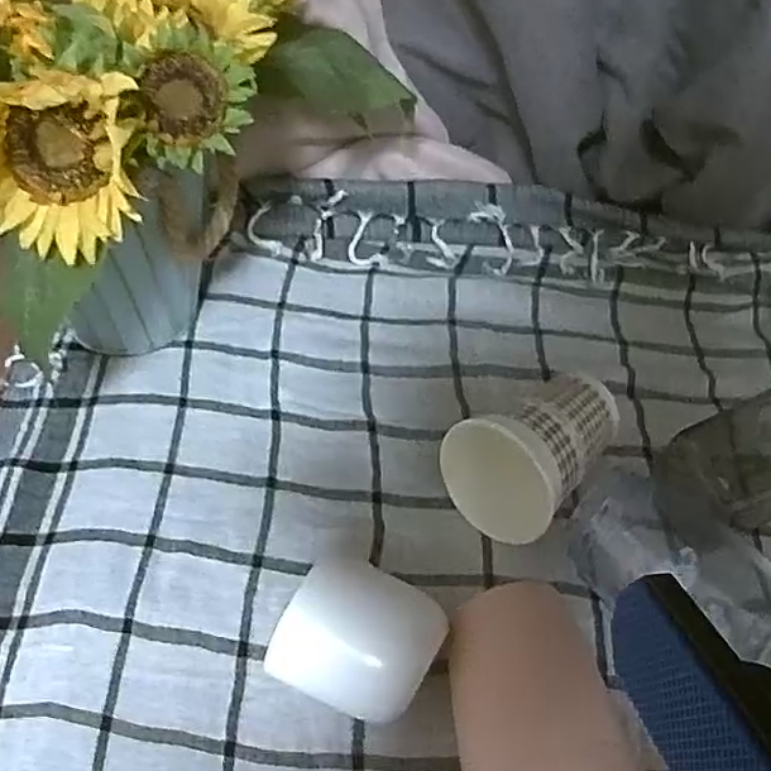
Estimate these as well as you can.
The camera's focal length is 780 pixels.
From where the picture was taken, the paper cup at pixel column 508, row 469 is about 38.3 cm away.
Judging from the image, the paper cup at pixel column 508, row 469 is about 10.3 cm long.
